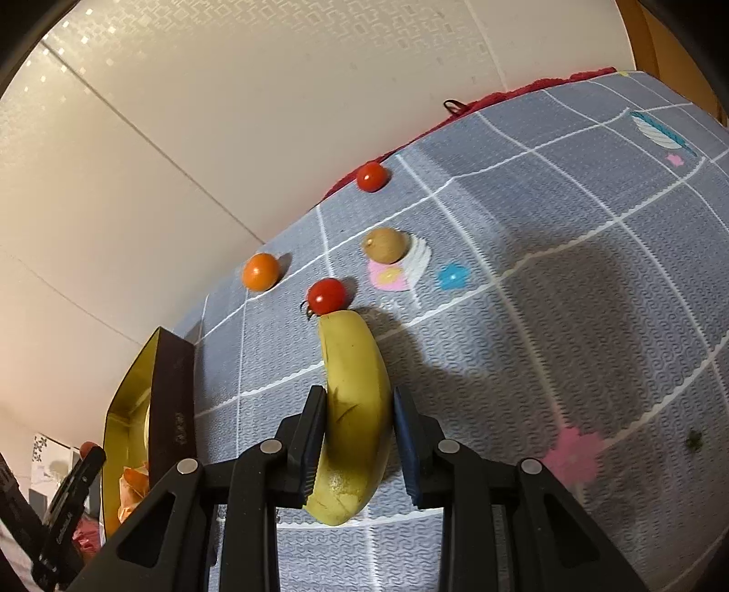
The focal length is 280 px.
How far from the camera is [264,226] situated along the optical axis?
352 mm

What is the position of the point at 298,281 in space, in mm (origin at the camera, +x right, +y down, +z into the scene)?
(-55, -33, 251)

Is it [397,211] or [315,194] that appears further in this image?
[315,194]

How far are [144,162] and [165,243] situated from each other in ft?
0.427

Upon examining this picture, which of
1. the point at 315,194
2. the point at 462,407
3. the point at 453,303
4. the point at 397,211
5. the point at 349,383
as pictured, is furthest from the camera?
the point at 315,194

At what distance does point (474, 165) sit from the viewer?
0.204 meters

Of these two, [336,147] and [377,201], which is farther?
[336,147]

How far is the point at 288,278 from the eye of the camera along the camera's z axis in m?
0.263

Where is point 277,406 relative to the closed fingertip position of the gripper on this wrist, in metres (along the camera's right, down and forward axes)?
(-0.060, 0.028, 0.062)

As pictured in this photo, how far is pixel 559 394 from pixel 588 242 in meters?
0.094

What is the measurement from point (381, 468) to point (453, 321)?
9.1 centimetres

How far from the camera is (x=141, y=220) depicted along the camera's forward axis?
0.287 m

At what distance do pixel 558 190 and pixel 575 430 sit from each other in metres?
0.160

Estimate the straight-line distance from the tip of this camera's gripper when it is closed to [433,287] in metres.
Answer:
0.083

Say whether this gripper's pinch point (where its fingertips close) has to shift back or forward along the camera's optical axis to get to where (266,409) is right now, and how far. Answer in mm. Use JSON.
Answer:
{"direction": "forward", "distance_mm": 66}

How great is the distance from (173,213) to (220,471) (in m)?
0.363

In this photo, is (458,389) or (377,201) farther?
(377,201)

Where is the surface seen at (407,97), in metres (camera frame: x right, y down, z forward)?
(0.056, -0.252, 0.243)

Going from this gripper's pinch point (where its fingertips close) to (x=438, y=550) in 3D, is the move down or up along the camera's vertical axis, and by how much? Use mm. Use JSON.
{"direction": "down", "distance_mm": 74}

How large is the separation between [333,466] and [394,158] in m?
0.290

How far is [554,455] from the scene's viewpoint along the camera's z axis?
91mm

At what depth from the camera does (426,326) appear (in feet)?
0.524

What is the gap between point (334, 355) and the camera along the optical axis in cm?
11.0

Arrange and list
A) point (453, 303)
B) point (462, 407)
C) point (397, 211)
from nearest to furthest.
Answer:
point (462, 407)
point (453, 303)
point (397, 211)

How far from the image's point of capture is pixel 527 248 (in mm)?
144

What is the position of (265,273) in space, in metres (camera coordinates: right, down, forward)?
(-0.088, -0.042, 0.255)

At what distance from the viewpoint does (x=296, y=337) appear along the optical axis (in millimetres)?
216
